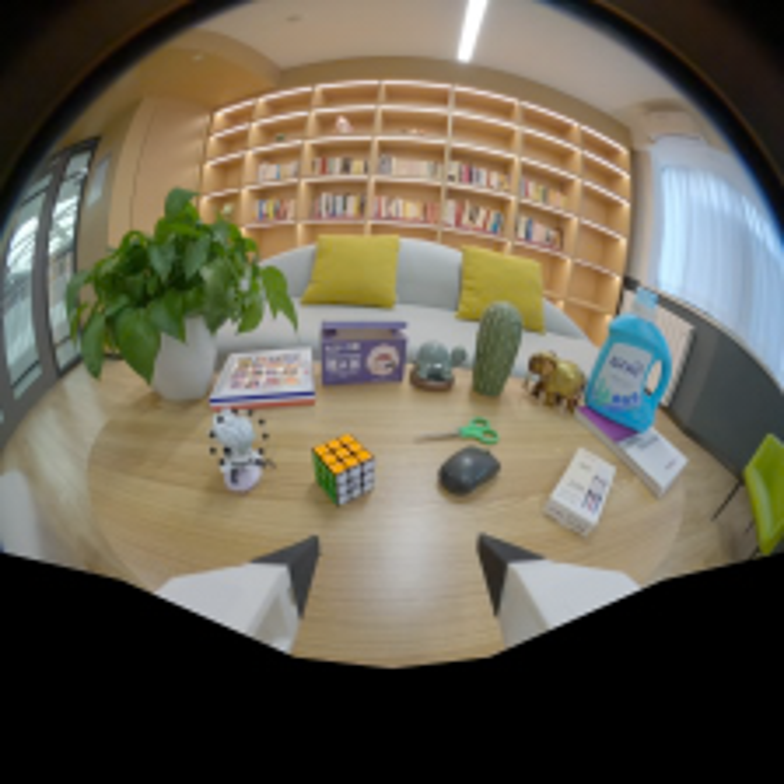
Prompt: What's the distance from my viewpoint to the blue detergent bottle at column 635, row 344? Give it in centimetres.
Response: 42.4 centimetres.

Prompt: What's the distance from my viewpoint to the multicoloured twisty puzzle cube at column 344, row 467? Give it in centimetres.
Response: 32.2 centimetres.

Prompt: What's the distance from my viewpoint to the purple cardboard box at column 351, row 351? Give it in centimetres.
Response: 55.4 centimetres.

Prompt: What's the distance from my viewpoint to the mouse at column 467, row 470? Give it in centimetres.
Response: 36.2 centimetres.

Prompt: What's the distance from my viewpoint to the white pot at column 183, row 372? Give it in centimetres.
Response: 44.4 centimetres.

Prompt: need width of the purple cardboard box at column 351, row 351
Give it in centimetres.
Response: 10.7 centimetres.

